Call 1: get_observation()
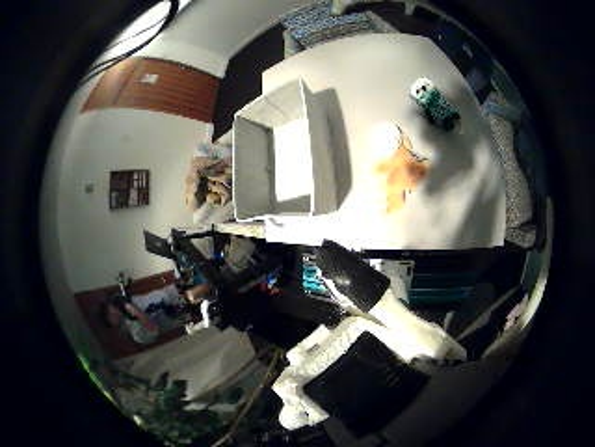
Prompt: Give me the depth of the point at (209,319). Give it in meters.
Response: 0.622 meters

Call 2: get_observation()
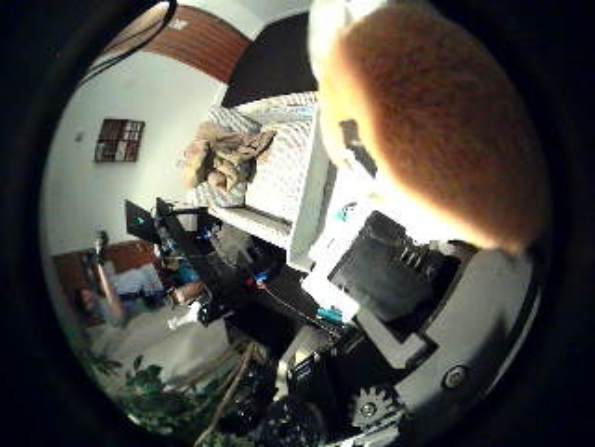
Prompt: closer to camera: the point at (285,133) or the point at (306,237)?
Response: the point at (306,237)

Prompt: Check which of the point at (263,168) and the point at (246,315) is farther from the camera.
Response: the point at (246,315)

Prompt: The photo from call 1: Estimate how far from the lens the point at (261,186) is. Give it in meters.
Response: 0.436 meters

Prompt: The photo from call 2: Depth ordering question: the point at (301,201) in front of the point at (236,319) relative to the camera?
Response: yep

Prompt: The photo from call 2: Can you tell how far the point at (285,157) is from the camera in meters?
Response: 0.783 meters

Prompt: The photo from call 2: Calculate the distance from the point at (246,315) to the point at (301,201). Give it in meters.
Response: 1.517 meters

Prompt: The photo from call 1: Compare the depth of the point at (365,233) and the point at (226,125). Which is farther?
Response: the point at (226,125)

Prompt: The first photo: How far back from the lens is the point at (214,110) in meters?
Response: 2.066 meters

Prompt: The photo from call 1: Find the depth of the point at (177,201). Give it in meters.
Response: 1.771 meters

